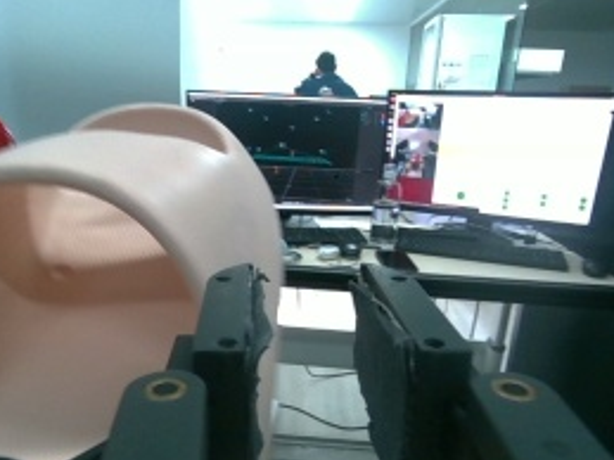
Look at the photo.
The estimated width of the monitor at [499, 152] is 35.3cm.
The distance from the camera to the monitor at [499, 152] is 147.4cm.
